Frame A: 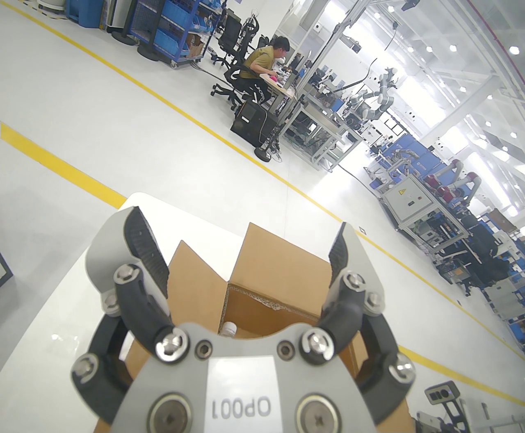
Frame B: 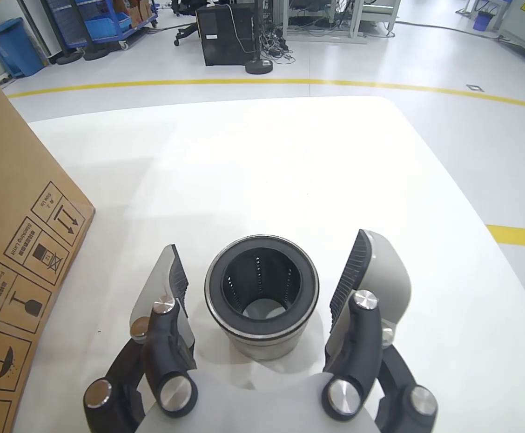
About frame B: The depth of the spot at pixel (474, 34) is 279cm.
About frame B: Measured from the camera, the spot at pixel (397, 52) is 232cm away.
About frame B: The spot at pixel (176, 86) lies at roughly 203cm from the camera.
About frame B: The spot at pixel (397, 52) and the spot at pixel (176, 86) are 224cm apart.
